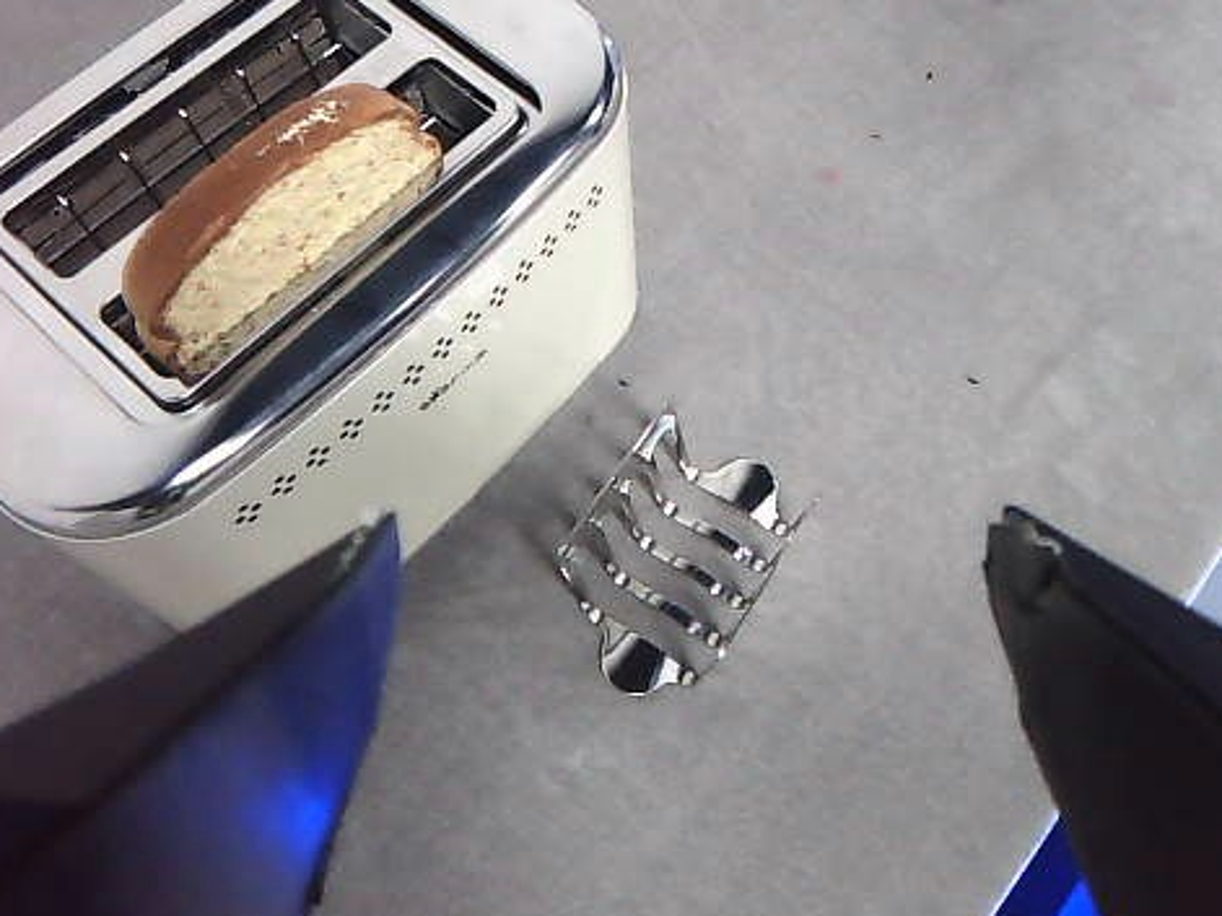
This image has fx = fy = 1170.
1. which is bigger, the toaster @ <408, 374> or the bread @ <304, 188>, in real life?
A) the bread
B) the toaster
B) the toaster
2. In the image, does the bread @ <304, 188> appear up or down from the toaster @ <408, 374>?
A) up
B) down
A) up
